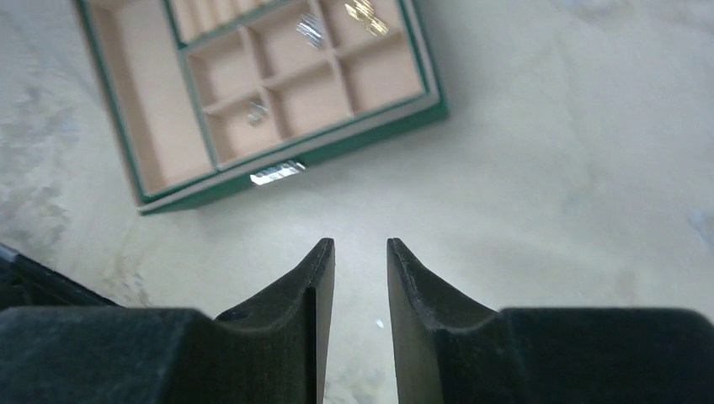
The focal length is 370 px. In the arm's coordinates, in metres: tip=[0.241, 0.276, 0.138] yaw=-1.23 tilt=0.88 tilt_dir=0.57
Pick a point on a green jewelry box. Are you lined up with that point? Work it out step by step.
Green jewelry box: at (253, 86)
Where the gripper would land, going straight down: (408, 220)
Gap right in the image ≈ -0.097 m
Gap up in the image ≈ 0.094 m
Image right, in the arm's axes = (cos(yaw), sin(yaw)) = (cos(-1.23), sin(-1.23)) = (0.334, -0.942)
Image up, in the arm's axes = (-sin(yaw), cos(yaw)) = (0.942, 0.334)
Move = gap right * image right + gap up * image up = -0.097 * (0.334, -0.942) + 0.094 * (0.942, 0.334) = (0.056, 0.123) m
Goal = tip + move = (0.241, 0.276) + (0.056, 0.123) = (0.297, 0.399) m
Length of the move = sqrt(0.056^2 + 0.123^2) = 0.135 m
Lined up (within 0.02 m)? 0.135 >= 0.02, so no
